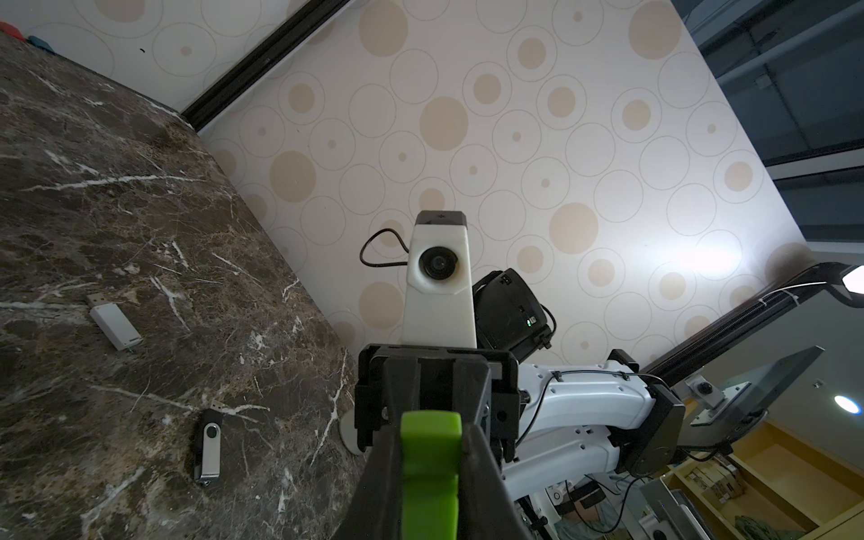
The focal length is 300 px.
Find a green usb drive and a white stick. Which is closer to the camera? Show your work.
Green usb drive: at (430, 463), depth ≈ 8.6 cm
White stick: at (114, 326), depth ≈ 26.9 cm
Depths: 8.6 < 26.9
Answer: green usb drive
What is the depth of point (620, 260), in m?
0.666
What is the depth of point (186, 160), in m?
0.524
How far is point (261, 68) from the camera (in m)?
0.639
